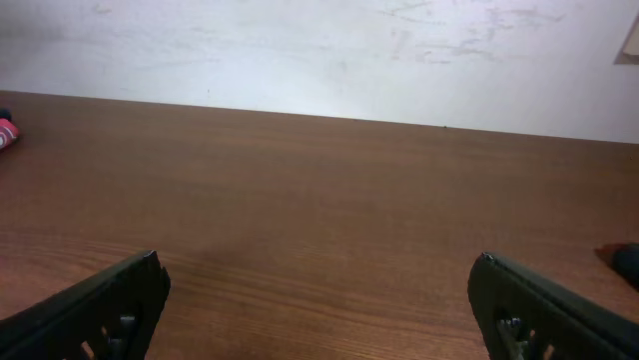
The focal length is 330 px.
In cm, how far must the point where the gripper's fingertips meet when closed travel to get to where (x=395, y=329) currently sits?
20.2

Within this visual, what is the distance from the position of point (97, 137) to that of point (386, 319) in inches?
21.29

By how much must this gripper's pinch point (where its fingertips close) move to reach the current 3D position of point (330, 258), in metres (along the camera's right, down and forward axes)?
(0.015, 0.045, 0.232)

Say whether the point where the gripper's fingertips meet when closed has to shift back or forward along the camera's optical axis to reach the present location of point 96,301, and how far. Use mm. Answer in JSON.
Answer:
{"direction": "back", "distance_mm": 26}

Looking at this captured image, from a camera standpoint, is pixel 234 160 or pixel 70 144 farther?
pixel 70 144

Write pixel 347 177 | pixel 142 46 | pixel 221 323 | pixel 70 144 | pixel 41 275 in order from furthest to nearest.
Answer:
pixel 142 46 → pixel 70 144 → pixel 347 177 → pixel 41 275 → pixel 221 323

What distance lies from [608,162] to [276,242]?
0.52 m

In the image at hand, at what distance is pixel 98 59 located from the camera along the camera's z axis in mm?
651

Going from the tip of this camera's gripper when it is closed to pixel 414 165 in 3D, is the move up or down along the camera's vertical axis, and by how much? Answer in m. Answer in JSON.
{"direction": "up", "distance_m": 0.054}

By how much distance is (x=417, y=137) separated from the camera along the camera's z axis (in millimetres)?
551

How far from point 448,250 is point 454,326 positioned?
0.09m

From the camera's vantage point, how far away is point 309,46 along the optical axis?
554mm

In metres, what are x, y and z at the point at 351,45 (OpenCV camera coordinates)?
(0.059, -0.222, 0.539)

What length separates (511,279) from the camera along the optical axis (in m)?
0.08

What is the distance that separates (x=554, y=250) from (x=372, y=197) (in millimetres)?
200

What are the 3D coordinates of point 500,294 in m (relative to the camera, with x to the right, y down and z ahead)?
(0.046, 0.029, 0.081)

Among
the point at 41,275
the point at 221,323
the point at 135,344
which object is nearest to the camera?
the point at 135,344

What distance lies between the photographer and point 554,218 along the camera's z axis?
380 mm

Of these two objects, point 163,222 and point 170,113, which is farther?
point 170,113

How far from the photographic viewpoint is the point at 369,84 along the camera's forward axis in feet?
1.87

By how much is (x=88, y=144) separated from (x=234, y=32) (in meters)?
0.31

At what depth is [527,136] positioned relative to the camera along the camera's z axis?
21.96 inches

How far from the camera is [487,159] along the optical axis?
492 millimetres

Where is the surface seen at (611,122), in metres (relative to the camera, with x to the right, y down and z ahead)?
(0.482, -0.092, 0.524)

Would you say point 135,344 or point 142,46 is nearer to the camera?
point 135,344

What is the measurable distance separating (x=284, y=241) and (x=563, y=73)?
1.648ft

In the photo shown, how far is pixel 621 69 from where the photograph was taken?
1.581 feet
